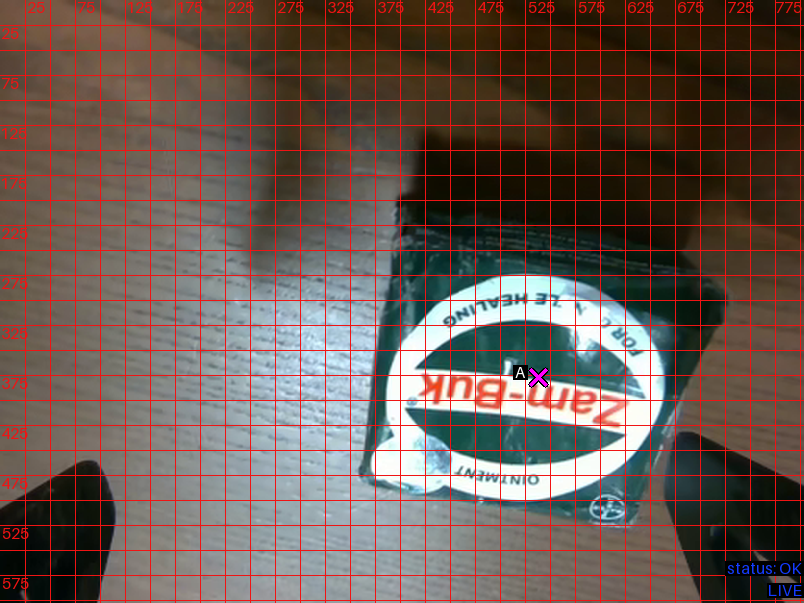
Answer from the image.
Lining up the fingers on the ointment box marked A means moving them 3.3 cm to the right and 1.2 cm up.
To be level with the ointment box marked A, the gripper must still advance 2.1 cm.
